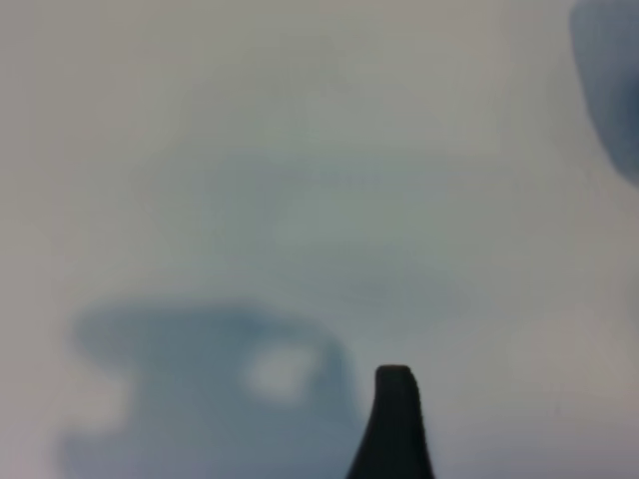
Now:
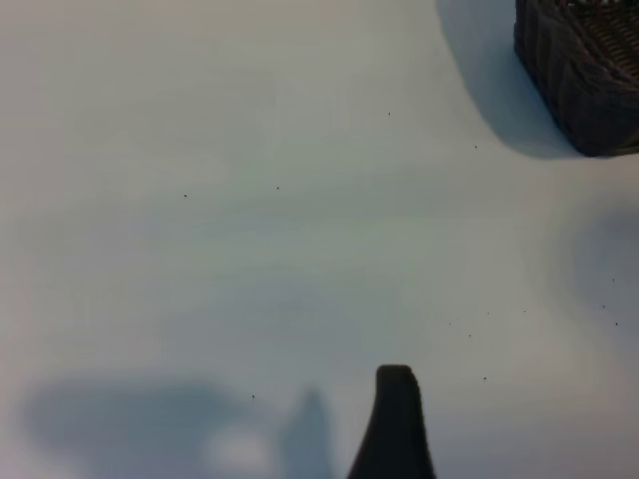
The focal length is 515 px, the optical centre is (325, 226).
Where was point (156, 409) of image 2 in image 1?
[208, 411]
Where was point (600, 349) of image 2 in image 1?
out of view
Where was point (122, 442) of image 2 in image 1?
[172, 436]
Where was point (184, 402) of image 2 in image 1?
[235, 409]
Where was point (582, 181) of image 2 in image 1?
out of view
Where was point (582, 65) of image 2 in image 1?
out of view
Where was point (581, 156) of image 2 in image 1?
out of view
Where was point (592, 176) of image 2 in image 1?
out of view
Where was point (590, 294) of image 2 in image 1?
out of view
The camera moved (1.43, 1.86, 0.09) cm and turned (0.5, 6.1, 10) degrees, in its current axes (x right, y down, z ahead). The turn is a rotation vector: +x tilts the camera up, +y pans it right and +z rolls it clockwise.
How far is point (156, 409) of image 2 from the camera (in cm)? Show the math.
In image 1: (208, 411)
Lens distortion: small
Without the rotation = (208, 411) rotated by (-0.5, -6.1, -10) degrees = (184, 444)
Shift in y = 444 - 409 = 35 px
Pixels from centre = 444 - 226 = 218 px
Depth = (focal length × move down - pixels from centre × move ahead) / shift = (515 × 1.86 - 218 × 0.09) / 35 = (957.9 - 19.62) / 35 = 938.28 / 35 = 26.8 cm
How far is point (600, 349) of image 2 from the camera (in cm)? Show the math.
In image 1: out of view, so can't triangulate
Depth by eye ≈ 29.7 cm
